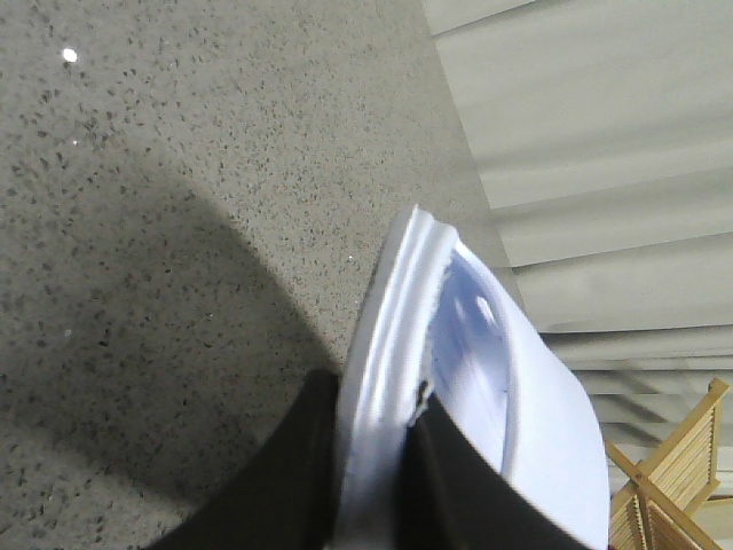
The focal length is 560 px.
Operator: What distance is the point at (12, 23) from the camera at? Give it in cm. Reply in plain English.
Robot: The camera is separated from the point at (12, 23) by 16.3 centimetres.
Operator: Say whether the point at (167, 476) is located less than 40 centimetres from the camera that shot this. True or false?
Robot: true
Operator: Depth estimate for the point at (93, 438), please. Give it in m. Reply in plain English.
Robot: The z-distance from the camera to the point at (93, 438) is 0.174 metres.
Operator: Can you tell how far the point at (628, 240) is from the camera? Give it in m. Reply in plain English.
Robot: Measured from the camera, the point at (628, 240) is 0.735 metres away.
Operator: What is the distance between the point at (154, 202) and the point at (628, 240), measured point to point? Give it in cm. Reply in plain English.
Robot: The point at (154, 202) and the point at (628, 240) are 67.2 centimetres apart.
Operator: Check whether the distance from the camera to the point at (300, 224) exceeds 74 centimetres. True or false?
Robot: false
